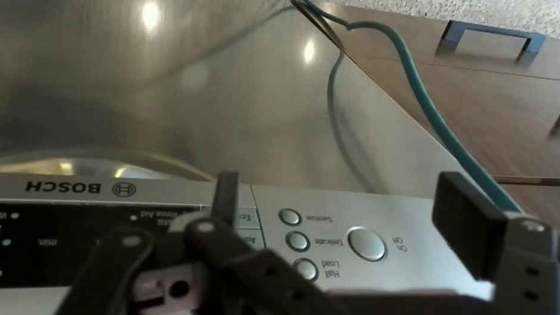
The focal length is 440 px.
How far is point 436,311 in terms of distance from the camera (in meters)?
0.09

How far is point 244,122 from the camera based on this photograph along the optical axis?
36.3 centimetres

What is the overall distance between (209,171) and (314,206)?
7.6 cm

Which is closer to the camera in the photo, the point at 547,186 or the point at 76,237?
the point at 76,237

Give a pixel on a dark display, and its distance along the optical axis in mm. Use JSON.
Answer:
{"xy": [48, 249], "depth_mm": 185}

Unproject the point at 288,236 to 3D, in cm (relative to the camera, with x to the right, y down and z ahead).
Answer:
(0.4, 4.1, 22.9)

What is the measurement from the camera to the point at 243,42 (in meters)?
0.55

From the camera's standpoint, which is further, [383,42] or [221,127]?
[383,42]

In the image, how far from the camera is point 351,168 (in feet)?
1.10

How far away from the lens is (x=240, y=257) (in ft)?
0.32

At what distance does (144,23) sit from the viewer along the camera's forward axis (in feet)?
1.76

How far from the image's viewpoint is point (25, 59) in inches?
14.63

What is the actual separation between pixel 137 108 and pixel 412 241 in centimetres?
22.3

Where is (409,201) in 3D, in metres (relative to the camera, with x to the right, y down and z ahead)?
(0.082, 0.028, 0.285)

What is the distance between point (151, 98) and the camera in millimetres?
361

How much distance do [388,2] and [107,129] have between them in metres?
0.81

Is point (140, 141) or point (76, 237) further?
point (140, 141)

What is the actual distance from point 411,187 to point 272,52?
28.2 cm
